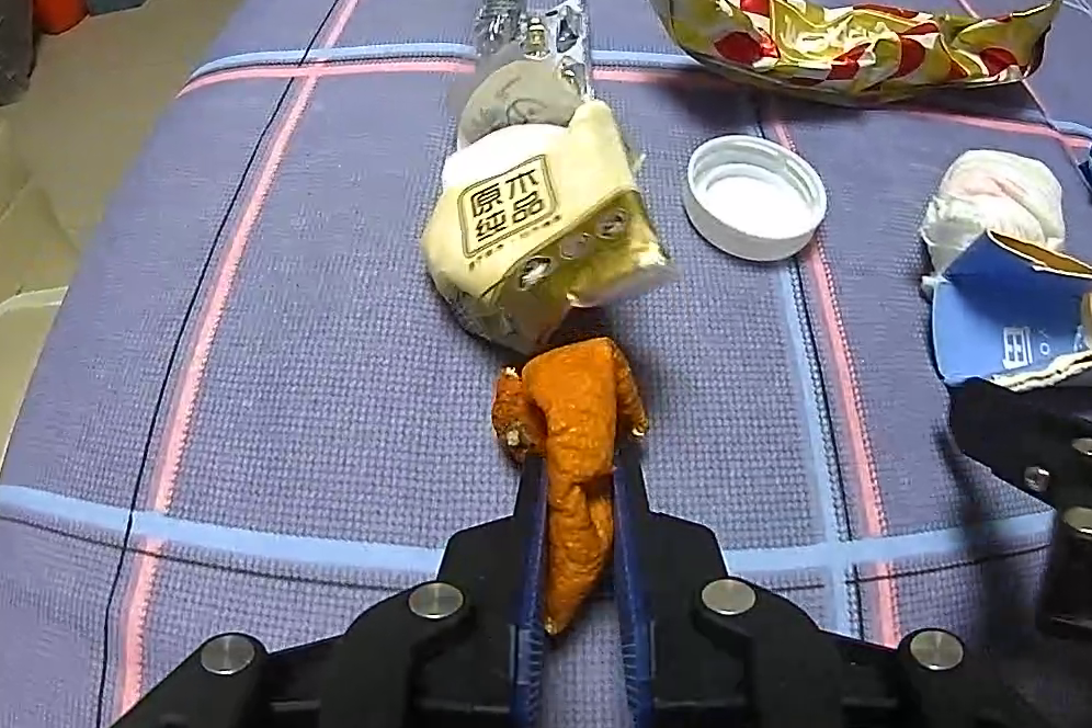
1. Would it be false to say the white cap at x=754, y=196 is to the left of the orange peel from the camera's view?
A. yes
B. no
A
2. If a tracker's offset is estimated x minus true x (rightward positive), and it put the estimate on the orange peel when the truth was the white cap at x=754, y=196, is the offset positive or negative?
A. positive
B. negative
B
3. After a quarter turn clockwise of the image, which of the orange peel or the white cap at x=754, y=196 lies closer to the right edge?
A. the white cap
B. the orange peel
A
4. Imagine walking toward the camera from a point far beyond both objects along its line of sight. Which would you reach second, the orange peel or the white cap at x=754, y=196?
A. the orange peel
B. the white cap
A
